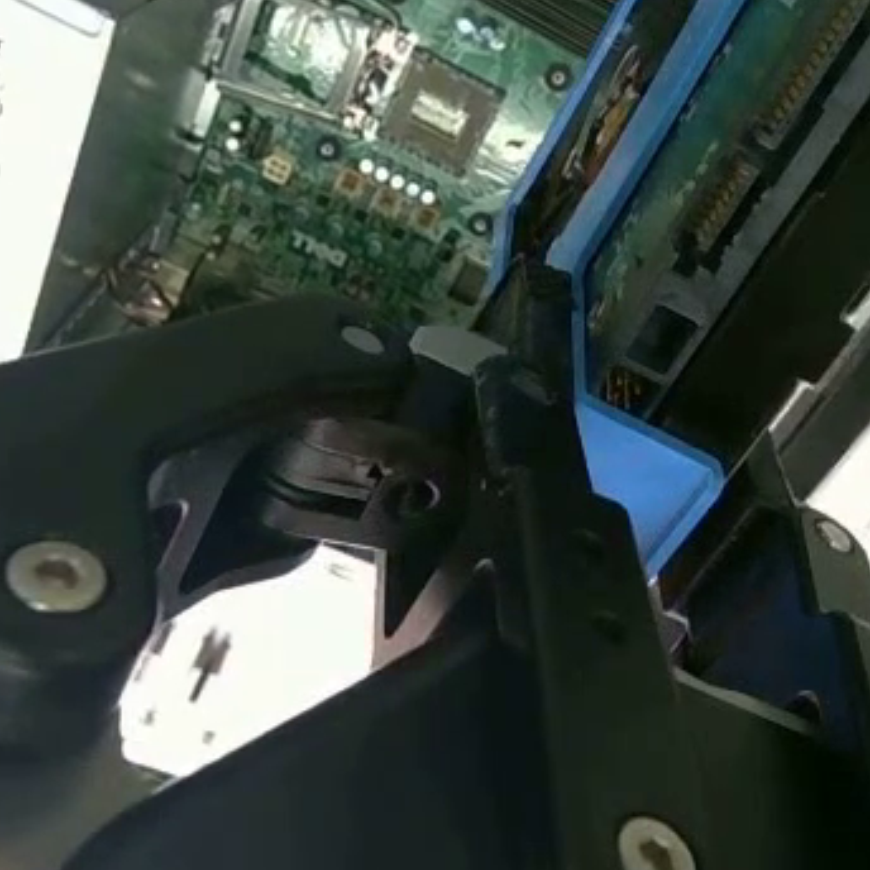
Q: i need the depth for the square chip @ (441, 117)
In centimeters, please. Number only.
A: 43.3
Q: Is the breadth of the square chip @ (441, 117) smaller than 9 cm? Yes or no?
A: yes
